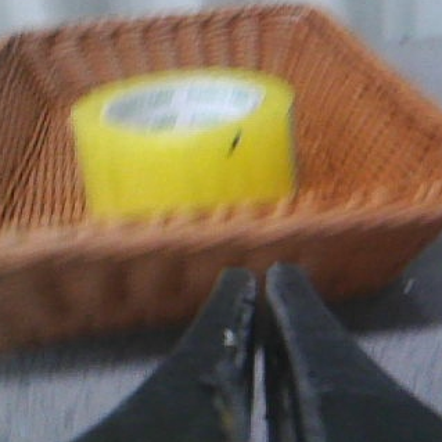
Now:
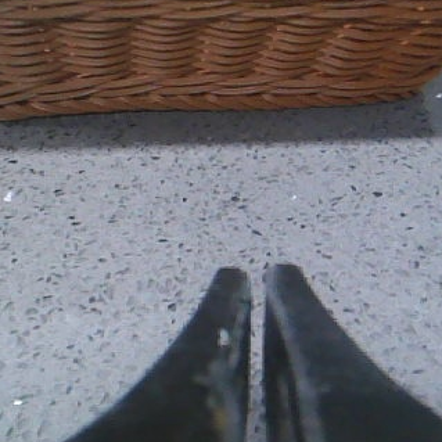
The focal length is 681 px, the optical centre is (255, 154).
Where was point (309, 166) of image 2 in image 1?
hidden
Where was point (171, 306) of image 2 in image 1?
out of view
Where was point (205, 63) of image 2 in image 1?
[195, 285]
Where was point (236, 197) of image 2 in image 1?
hidden
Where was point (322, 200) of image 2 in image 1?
hidden
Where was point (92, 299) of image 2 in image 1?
out of view
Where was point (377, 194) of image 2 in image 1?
hidden
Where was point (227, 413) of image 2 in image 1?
on the gripper
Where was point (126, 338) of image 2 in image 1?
out of view
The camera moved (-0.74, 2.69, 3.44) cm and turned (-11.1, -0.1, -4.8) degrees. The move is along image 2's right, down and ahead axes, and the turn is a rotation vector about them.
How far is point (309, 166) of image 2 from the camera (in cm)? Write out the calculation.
Match in image 1: hidden, so can't triangulate
Depth by eye ≈ 22.4 cm
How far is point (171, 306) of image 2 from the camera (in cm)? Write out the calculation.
Match in image 1: out of view, so can't triangulate
Depth by eye ≈ 17.4 cm
